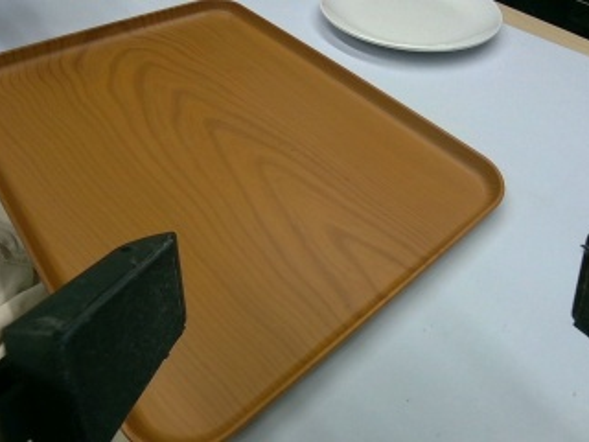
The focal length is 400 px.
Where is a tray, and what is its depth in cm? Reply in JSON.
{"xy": [164, 122], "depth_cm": 30.9}
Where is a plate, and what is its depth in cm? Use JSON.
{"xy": [409, 24], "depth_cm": 44.7}
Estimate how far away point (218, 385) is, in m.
0.189
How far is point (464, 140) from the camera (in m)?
0.319
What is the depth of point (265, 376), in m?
0.193
